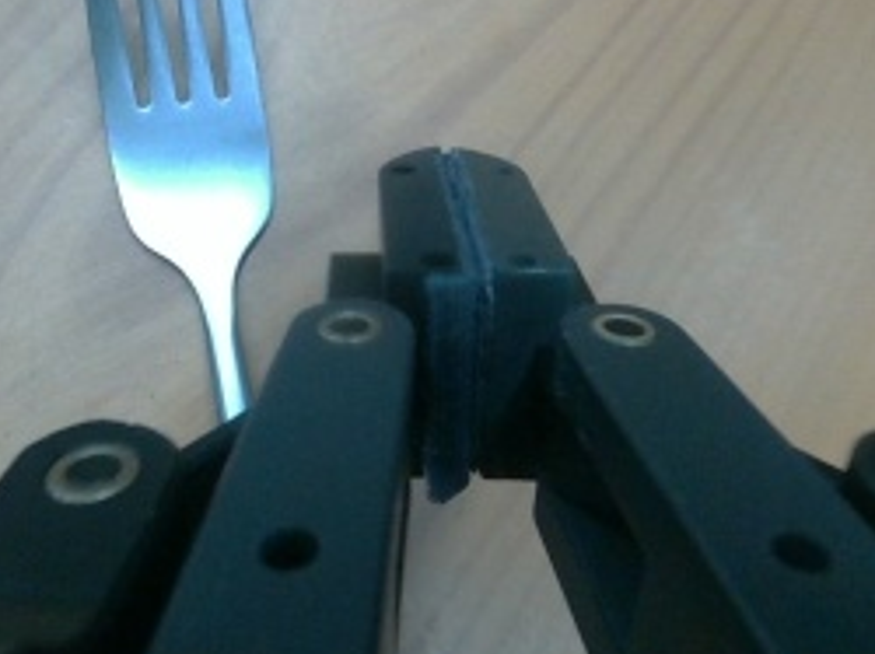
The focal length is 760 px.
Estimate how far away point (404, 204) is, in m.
0.096
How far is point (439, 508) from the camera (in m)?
0.121
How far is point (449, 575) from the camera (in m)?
0.120
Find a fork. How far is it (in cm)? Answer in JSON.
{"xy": [187, 138], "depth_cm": 11.6}
